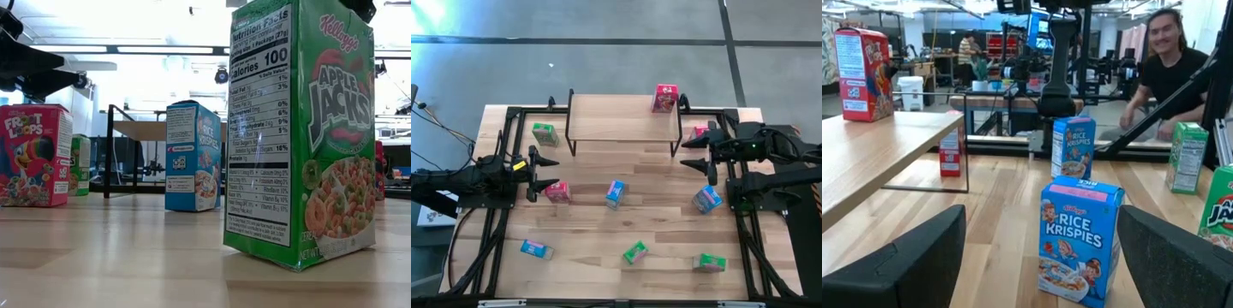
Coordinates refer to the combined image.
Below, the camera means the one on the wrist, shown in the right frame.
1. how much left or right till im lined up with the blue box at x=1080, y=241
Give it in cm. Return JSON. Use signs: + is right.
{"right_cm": 4.9}
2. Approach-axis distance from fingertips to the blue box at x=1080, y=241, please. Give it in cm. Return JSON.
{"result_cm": 15.4}
